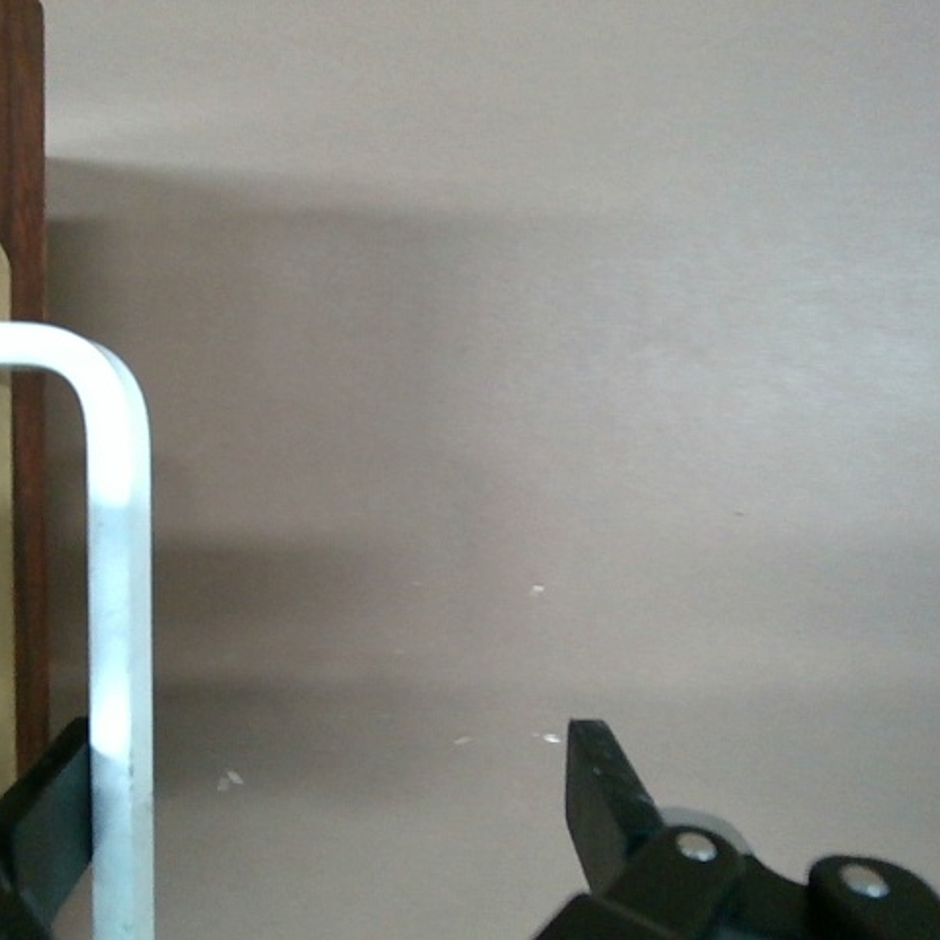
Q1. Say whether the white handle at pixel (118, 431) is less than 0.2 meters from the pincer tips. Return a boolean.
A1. true

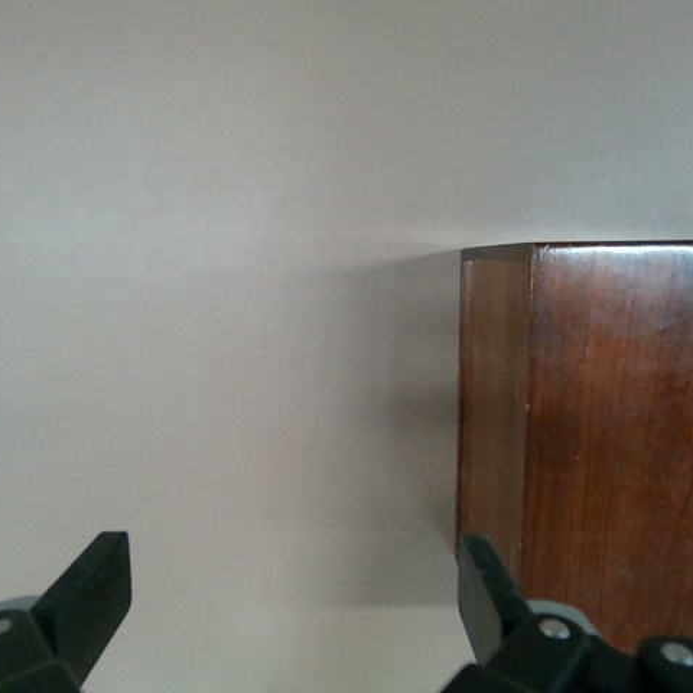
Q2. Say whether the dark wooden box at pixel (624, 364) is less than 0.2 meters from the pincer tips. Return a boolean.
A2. false

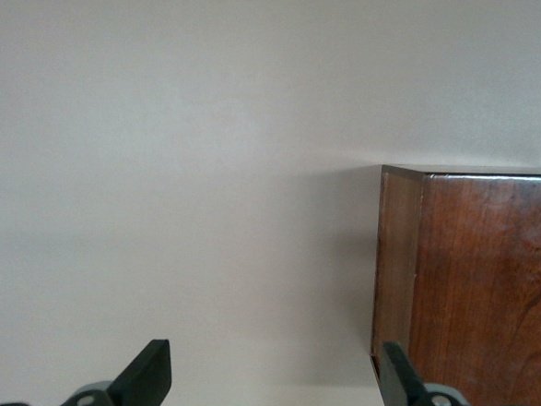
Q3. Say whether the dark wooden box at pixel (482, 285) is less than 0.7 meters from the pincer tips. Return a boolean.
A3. true

